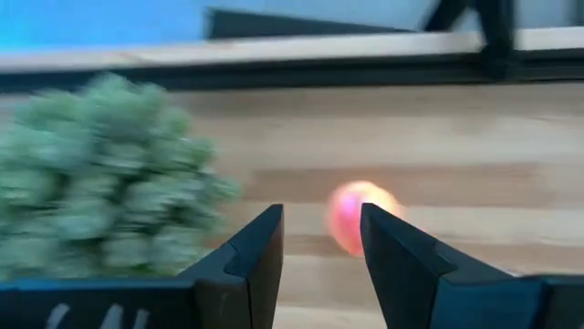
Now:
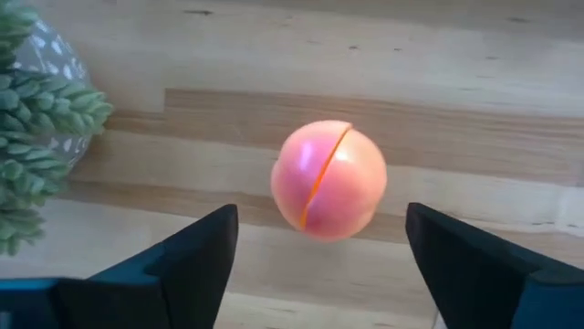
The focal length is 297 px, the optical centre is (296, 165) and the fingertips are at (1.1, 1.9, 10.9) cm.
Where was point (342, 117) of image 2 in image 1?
[367, 178]
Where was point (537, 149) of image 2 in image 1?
[504, 185]
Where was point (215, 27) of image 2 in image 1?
[287, 133]
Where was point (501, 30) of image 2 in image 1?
[462, 114]
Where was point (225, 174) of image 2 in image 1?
[294, 222]
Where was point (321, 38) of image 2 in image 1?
[351, 131]
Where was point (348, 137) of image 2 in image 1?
[371, 190]
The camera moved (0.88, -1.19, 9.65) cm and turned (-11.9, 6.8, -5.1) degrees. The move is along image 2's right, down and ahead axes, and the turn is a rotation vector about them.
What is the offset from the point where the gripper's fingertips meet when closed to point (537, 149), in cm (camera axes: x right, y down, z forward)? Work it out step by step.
In image 1: (504, 185)
Lens distortion: small
With the camera's turn undone = (504, 185) rotated by (11.9, -6.8, 5.1) degrees = (456, 140)
Shift in x = 456 - 537 = -81 px
Pixels from centre = 456 - 296 = 160 px
Depth = (focal length · move right - pixels from centre · move ahead) / shift = (297 · 0.88 - 160 · 9.65) / (-81) = (261.36 - 1544) / (-81) = -1282.64 / (-81) = 15.8 cm
Right of the camera ≈ 13.0 cm
Down from the camera ≈ -0.9 cm
Offset = (right, down, depth) - fingertips = (13.0, -0.9, 15.8) - (1.1, 1.9, 10.9) = (11.9, -2.8, 4.9) cm
Between the fingers? no
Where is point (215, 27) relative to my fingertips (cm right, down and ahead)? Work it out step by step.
In image 1: (287, 133)
Lens distortion: small
With the camera's turn undone = (287, 133) rotated by (11.9, -6.8, 5.1) degrees = (256, 65)
Shift in x = 256 - 215 = 41 px
Pixels from centre = 256 - 296 = -40 px
Depth = (focal length · move right - pixels from centre · move ahead) / shift = (297 · 0.88 - (-40) · 9.65) / 41 = (261.36 - (-386)) / 41 = 647.36 / 41 = 15.8 cm
Right of the camera = (x - centre x) · depth / focal length = (215 - 296) · 15.8 / 297 = -4.3 cm
Down from the camera = (y - centre y) · depth / focal length = (27 - 165) · 15.8 / 297 = -7.3 cm
Offset = (right, down, depth) - fingertips = (-4.3, -7.3, 15.8) - (1.1, 1.9, 10.9) = (-5.4, -9.2, 4.9) cm
Between the fingers? no
